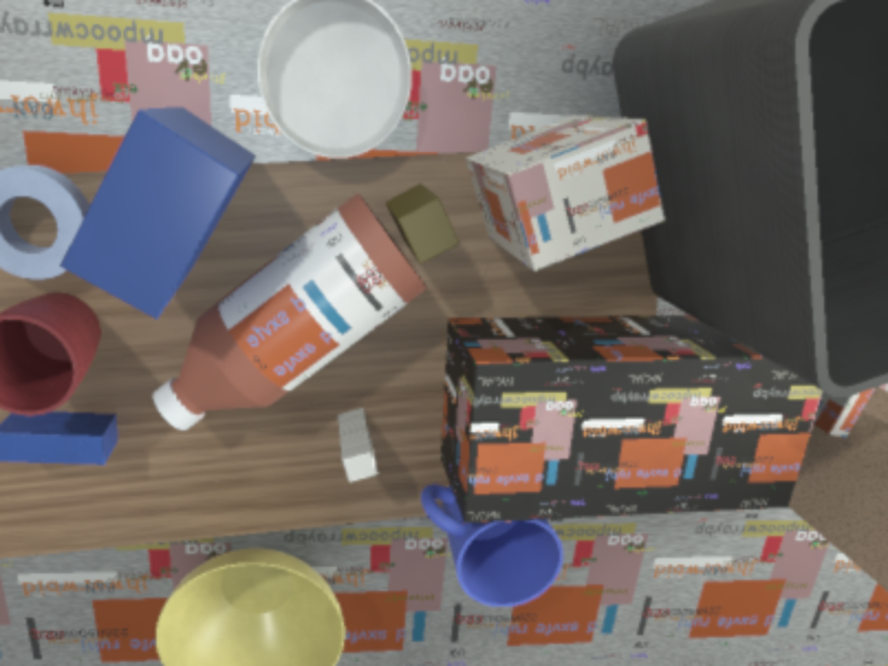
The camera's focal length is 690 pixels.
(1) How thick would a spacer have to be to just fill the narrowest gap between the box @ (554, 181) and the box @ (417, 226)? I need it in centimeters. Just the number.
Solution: 2.7
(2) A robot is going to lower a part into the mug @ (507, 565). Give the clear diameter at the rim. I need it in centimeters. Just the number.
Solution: 6.7
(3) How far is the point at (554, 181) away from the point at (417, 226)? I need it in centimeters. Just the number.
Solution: 7.3
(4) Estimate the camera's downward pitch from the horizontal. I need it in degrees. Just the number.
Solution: 69
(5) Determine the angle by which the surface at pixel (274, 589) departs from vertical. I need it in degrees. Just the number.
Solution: 90
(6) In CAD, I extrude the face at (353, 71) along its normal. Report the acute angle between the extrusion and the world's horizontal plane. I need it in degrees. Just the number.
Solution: 90
